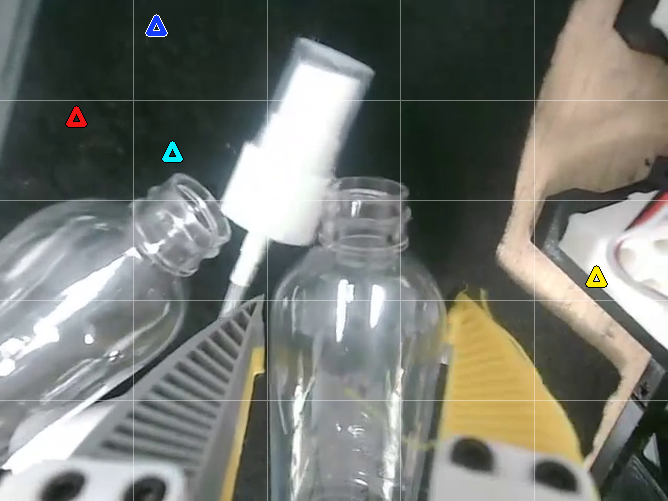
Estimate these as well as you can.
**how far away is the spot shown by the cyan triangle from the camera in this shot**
12.6 cm

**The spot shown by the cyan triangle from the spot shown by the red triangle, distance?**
2.6 cm

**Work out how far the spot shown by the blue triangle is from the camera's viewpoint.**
11.7 cm

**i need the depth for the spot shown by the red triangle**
12.4 cm

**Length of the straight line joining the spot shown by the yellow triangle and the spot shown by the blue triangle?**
12.8 cm

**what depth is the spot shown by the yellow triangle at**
12.3 cm

